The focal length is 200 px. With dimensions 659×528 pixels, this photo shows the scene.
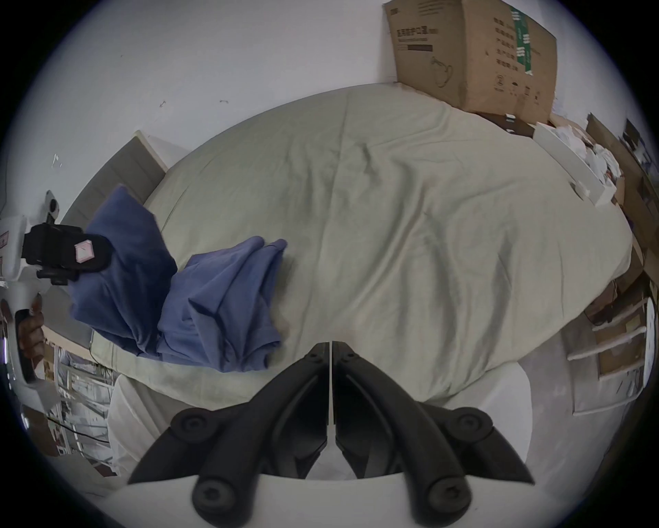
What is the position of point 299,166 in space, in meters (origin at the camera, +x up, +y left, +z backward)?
(0.187, 0.057, -0.343)

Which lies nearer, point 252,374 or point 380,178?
point 252,374

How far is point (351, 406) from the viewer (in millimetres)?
68

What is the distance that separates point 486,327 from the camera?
0.464 feet

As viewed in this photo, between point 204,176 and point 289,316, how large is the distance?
561 millimetres

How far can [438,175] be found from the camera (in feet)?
0.82

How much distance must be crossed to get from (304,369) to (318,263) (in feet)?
0.50

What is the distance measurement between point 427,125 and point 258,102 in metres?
0.91

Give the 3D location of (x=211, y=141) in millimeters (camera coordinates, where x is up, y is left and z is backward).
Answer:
(645, 619, -772)

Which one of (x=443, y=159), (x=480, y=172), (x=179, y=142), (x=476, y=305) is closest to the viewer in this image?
(x=476, y=305)

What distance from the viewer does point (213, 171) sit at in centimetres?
48.3

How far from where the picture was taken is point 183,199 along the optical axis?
0.45m

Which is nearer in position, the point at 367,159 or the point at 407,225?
the point at 407,225

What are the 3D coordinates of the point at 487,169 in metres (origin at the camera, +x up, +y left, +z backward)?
(0.165, -0.276, -0.240)

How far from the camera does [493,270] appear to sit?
0.540ft

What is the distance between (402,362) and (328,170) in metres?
0.30

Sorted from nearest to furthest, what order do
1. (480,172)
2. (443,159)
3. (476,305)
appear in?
(476,305) < (480,172) < (443,159)

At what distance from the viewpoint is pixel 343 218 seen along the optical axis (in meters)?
0.25

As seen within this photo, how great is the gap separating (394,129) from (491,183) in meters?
0.24

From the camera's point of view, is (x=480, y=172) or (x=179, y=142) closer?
(x=480, y=172)

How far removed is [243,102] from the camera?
738 mm

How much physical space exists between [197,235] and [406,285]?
37.2 cm

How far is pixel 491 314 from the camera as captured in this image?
145 millimetres
